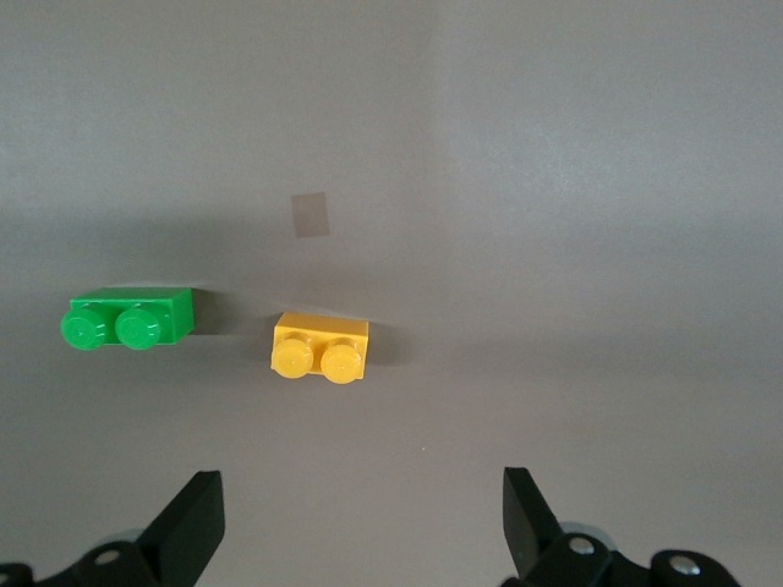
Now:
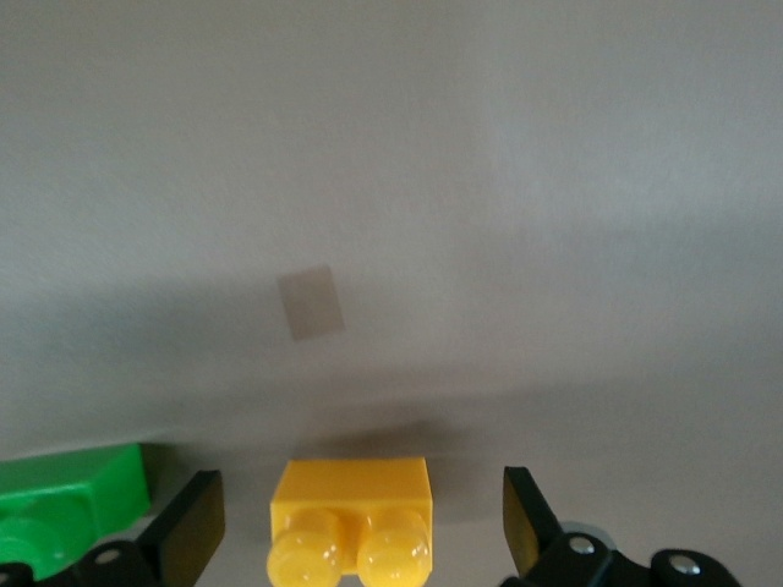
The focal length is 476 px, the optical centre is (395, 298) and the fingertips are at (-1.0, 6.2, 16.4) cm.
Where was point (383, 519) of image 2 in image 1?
[338, 341]
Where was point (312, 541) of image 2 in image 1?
[297, 345]
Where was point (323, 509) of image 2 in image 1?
[305, 333]
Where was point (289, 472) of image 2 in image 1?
[286, 315]
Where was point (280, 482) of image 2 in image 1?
[280, 319]
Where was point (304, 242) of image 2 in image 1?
[309, 176]
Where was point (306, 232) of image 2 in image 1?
[312, 170]
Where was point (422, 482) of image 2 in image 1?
[364, 330]
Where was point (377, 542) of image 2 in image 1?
[333, 351]
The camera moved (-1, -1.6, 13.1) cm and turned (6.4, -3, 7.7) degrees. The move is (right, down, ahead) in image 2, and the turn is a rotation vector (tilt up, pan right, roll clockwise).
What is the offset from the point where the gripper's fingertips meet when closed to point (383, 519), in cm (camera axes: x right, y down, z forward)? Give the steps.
Same point in image 1: (338, 341)
Lens distortion: small
Without the rotation = (338, 341) rotated by (-6.4, 3, -7.7) degrees = (372, 401)
Parallax in y = 401 - 519 = -118 px
Pixels from centre = 401 - 298 = 103 px
Depth = (focal length * move down - pixels from centre * move ahead) / parallax = (476 * (-1.6) - 103 * 13.1) / (-118) = (-761.6 - 1349.3) / (-118) = -2110.9 / (-118) = 17.9 cm
Right of the camera = (x - centre x) * depth / focal length = (383 - 395) * 17.9 / 476 = -0.5 cm
Down from the camera = (y - centre y) * depth / focal length = (519 - 298) * 17.9 / 476 = 8.3 cm
From the fingertips = (right, down, depth) - fingertips = (-0.5, 8.3, 17.9) - (-1.0, 6.2, 16.4) = (0.5, 2.1, 1.5) cm
Between the fingers? no
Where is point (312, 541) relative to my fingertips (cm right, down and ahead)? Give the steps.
Same point in image 1: (297, 345)
Lens distortion: small
Without the rotation = (297, 345) rotated by (-6.4, 3, -7.7) degrees = (332, 410)
Parallax in y = 410 - 541 = -131 px
Pixels from centre = 410 - 298 = 112 px
Depth = (focal length * move down - pixels from centre * move ahead) / parallax = (476 * (-1.6) - 112 * 13.1) / (-131) = (-761.6 - 1467.2) / (-131) = -2228.8 / (-131) = 17.0 cm
Right of the camera = (x - centre x) * depth / focal length = (312 - 395) * 17.0 / 476 = -3.0 cm
Down from the camera = (y - centre y) * depth / focal length = (541 - 298) * 17.0 / 476 = 8.7 cm
From the fingertips = (right, down, depth) - fingertips = (-3.0, 8.7, 17.0) - (-1.0, 6.2, 16.4) = (-2.0, 2.5, 0.6) cm
Between the fingers? no
